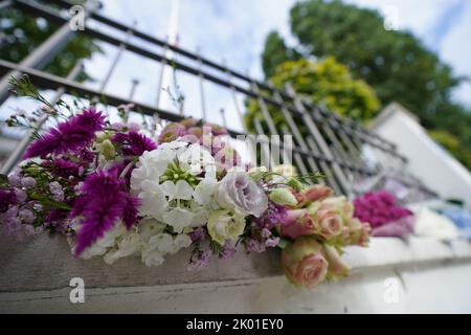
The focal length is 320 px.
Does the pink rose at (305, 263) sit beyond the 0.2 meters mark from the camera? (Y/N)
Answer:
Y
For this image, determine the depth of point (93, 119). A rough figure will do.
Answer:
0.31 meters
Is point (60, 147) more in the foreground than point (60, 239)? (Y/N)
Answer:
Y
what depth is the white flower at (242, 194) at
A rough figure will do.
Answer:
0.31 meters
